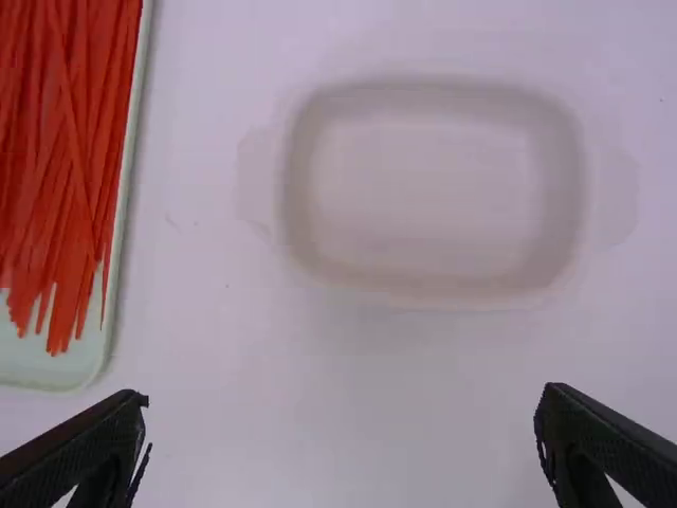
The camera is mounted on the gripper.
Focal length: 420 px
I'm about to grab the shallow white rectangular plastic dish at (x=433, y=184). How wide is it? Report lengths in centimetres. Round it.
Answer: 19 cm
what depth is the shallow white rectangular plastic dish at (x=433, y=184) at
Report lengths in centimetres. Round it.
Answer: 29 cm
